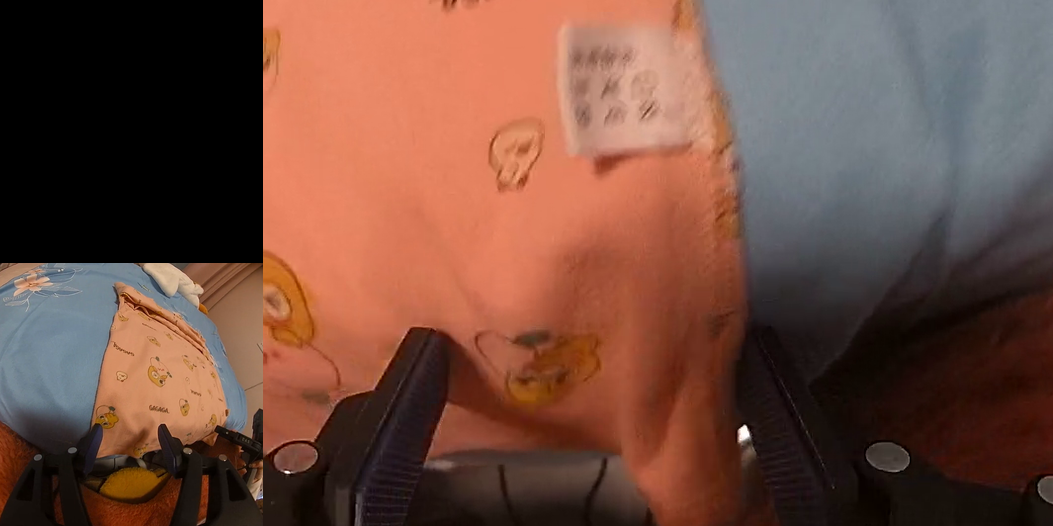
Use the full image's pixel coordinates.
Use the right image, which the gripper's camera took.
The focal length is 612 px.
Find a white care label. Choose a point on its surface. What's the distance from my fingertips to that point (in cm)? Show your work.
Where the fingertips would meet: pixel (602, 353), depth ≈ 12.9 cm
White care label: pixel (623, 90), depth ≈ 9.3 cm
Ahead = object depth − fingertip depth = 9.3 − 12.9 = -3.6 cm
Right of the fingertips ≈ 0.3 cm
Down from the fingertips ≈ -5.1 cm
Total distance = √(ahead² + right² + down²) = √((-3.6)² + 0.3² + (-5.1)²) = 6.2 cm
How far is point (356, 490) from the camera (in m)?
0.07
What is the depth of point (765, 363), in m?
0.09
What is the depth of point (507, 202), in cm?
10.2
